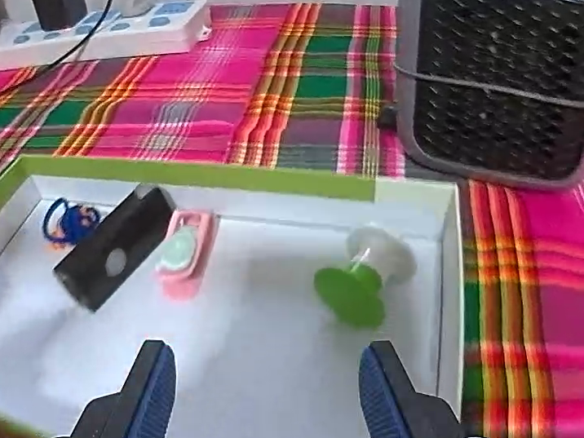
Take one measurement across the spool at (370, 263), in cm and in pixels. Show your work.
Physical size ≈ 4.0 cm
Opposite edges: (337, 316), (390, 233)
Size in pixels = √((390 - 337)² + (316 - 233)²) = 98 px
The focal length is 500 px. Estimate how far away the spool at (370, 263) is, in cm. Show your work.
Distance from the camera = focal length · physical size / size in pixels = 500 · 4.0 / 98 = 20.4 cm
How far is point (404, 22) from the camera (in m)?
0.224
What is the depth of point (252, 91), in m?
0.356
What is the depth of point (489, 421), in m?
0.167
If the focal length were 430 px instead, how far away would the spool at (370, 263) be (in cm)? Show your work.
Distance from the camera = focal length · physical size / size in pixels = 430 · 4.0 / 98 = 17.6 cm
